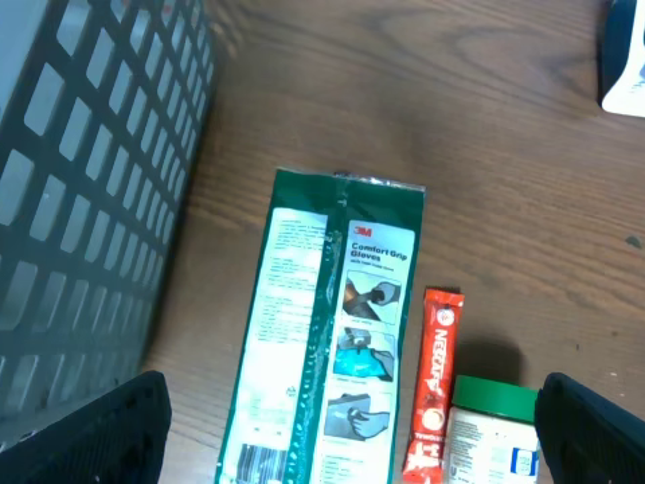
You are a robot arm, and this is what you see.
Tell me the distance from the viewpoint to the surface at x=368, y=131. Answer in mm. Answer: 423mm
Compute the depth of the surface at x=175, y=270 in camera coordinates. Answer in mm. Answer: 389mm
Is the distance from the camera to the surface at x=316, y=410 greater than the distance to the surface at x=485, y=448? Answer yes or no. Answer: Yes
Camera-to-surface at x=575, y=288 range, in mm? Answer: 384mm
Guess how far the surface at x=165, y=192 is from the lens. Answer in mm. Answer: 321mm
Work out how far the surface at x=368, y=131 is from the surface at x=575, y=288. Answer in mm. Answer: 242mm
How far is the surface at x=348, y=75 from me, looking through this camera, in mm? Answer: 438mm
